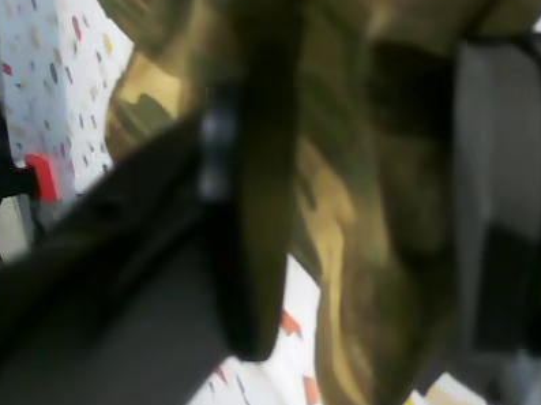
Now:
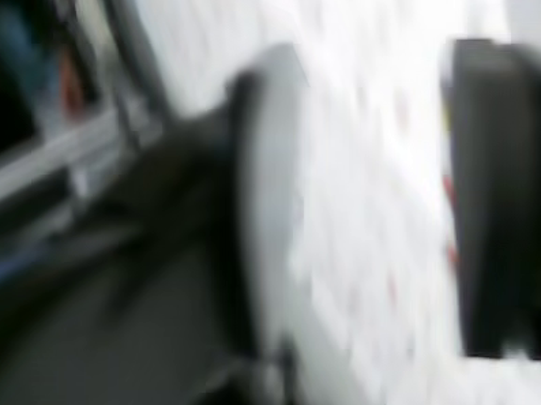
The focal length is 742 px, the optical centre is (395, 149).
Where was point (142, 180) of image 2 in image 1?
on the gripper
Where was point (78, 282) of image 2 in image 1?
on the gripper
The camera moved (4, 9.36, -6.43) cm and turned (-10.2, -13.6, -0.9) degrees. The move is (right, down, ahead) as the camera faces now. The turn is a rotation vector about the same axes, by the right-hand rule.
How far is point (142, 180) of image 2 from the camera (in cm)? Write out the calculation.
In image 1: it moves with the camera, so can't triangulate
Estimated depth ≈ 9.0 cm
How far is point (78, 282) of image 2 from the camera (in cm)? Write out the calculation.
In image 1: it moves with the camera, so can't triangulate
Estimated depth ≈ 7.1 cm
